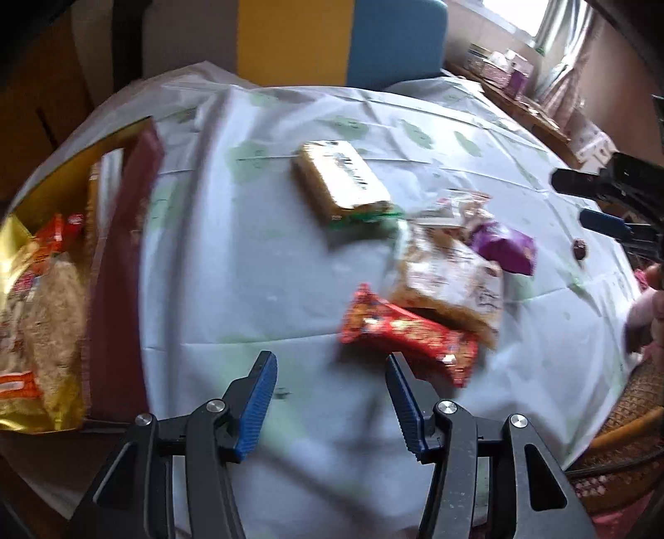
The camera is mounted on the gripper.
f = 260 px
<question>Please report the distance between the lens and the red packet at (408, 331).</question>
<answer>128 millimeters</answer>
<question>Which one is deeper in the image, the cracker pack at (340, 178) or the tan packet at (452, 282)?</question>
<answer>the cracker pack</answer>
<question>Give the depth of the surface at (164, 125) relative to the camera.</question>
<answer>238 millimeters</answer>
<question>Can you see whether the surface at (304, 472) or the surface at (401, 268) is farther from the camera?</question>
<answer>the surface at (401, 268)</answer>
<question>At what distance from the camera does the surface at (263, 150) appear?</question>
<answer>214 millimeters</answer>
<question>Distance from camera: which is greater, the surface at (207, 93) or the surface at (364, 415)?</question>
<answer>the surface at (207, 93)</answer>
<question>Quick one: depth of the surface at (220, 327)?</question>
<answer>133 millimeters</answer>
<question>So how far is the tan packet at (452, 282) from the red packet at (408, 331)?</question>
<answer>47 millimeters</answer>
